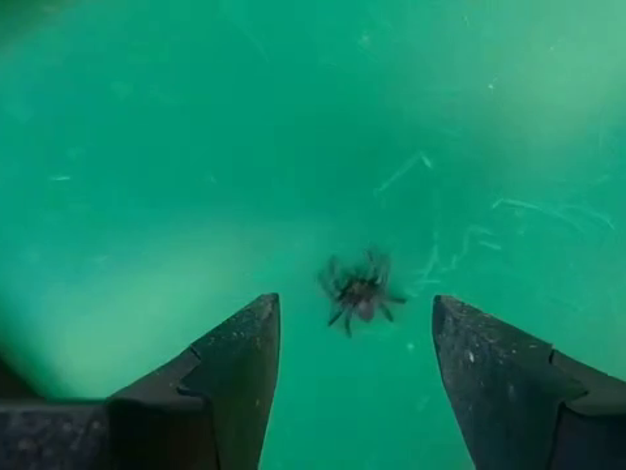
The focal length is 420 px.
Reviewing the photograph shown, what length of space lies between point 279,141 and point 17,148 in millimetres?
85

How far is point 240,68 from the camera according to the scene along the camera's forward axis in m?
0.130

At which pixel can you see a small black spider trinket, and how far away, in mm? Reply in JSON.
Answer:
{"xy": [357, 287], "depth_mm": 156}

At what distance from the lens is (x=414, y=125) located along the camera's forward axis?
13.6 centimetres

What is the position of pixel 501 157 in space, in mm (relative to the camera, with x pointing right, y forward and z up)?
(63, 140, 26)

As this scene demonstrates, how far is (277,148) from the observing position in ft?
0.454

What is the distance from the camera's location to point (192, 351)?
2.86 inches

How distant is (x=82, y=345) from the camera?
0.539 feet

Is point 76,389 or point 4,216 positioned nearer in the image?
point 4,216

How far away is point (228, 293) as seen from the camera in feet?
0.515

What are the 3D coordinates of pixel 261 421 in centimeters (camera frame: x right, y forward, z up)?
(-1.0, 8.5, -3.8)

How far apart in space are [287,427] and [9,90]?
15.9 centimetres

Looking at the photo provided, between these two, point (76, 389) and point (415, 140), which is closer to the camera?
point (415, 140)

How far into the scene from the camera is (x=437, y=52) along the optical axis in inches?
5.07

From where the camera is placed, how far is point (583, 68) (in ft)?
0.428

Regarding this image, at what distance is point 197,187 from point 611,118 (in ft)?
0.453

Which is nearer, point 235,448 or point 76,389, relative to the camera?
point 235,448

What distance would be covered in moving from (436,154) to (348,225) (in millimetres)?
37
